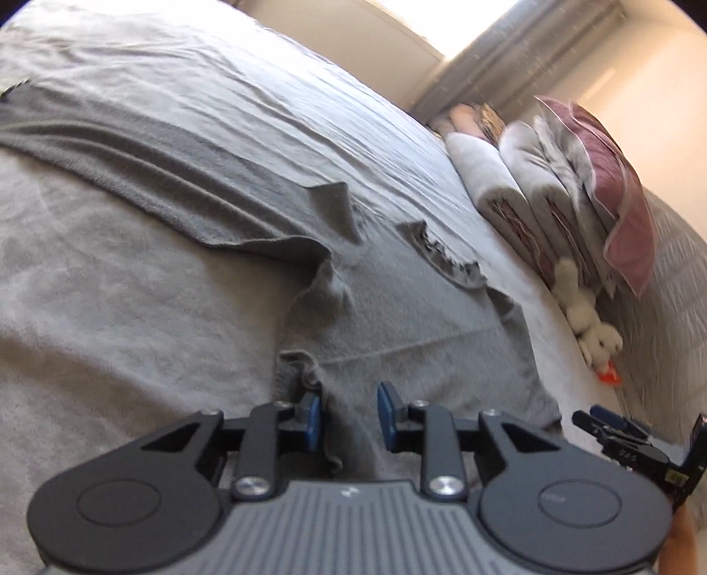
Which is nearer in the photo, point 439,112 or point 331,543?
point 331,543

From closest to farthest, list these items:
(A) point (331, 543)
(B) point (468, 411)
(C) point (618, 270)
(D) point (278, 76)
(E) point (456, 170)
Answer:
(A) point (331, 543) < (B) point (468, 411) < (D) point (278, 76) < (C) point (618, 270) < (E) point (456, 170)

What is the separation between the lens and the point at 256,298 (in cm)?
18.7

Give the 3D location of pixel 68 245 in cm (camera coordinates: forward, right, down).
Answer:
(12.0, -14.3, -3.3)

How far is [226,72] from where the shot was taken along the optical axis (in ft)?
1.27

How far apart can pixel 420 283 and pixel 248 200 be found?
18.4cm

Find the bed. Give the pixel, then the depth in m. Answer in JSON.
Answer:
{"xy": [133, 310], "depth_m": 0.131}

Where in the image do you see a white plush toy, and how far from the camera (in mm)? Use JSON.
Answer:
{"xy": [583, 314], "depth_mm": 730}

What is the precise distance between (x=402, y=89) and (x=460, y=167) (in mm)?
1547

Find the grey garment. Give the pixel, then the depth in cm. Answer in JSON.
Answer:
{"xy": [389, 336], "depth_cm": 24.2}

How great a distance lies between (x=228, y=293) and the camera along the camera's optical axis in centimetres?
17.6

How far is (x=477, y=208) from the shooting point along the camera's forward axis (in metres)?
0.81

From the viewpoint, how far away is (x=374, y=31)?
1.72m

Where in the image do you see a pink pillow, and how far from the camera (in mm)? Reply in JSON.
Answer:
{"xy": [619, 195], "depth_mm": 574}

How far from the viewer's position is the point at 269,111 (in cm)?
37.5

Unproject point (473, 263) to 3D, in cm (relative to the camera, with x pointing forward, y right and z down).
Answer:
(44.8, 17.9, -6.8)

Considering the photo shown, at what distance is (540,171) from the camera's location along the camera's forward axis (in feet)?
2.56

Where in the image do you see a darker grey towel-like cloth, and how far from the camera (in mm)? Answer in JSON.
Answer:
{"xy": [155, 177], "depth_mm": 181}

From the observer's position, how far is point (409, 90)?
79.96 inches

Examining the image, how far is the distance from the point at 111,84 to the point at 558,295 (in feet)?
3.46

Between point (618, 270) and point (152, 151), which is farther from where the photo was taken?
point (618, 270)

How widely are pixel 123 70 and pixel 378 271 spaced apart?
0.37 meters
